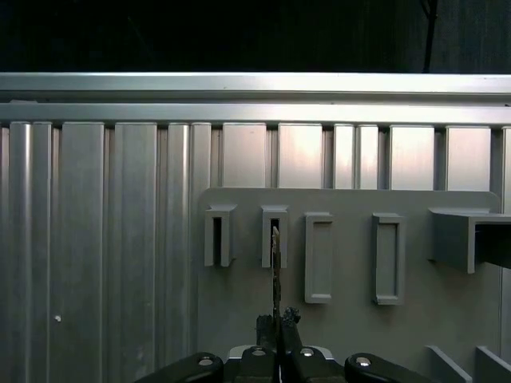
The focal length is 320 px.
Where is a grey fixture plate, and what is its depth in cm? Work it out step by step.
Position in the image: (448, 310)
Edge pixels: (198, 278), (500, 283)
Size in pixels = sqrt((500 - 198)^2 + (283 - 278)^2) = 302 px
Real size ≈ 20.9 cm
Depth = focal length * real size / size in pixels = 320 * 20.9 / 302 = 22.1 cm
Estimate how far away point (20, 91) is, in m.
0.230
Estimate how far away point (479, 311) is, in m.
0.216
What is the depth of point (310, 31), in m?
1.057
